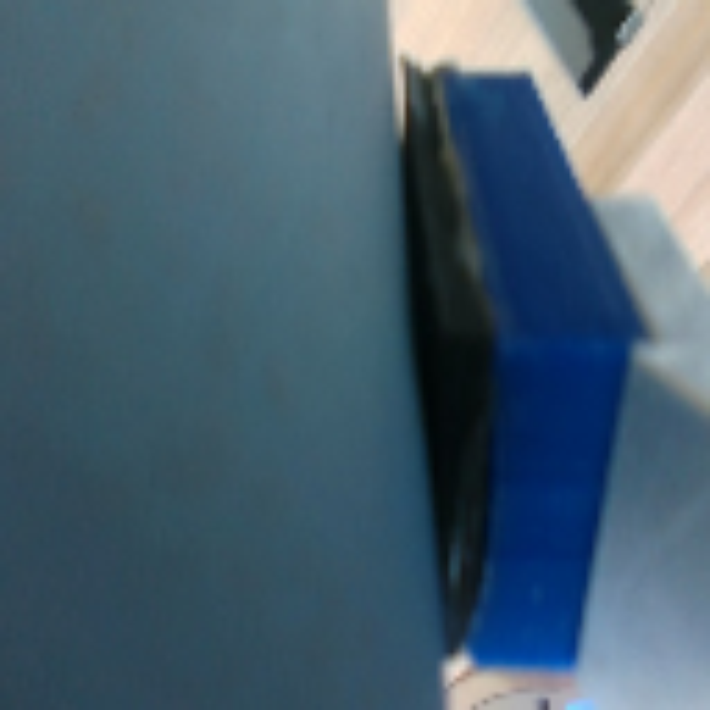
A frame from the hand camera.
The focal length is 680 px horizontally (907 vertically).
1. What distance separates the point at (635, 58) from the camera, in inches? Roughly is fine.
13 inches
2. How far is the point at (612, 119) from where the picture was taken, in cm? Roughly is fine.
34 centimeters
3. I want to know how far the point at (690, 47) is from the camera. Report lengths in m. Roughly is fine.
0.33 meters
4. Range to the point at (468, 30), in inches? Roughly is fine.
13 inches
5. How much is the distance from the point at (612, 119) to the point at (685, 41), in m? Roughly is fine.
0.04 meters
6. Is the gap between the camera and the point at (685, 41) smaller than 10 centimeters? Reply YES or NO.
NO
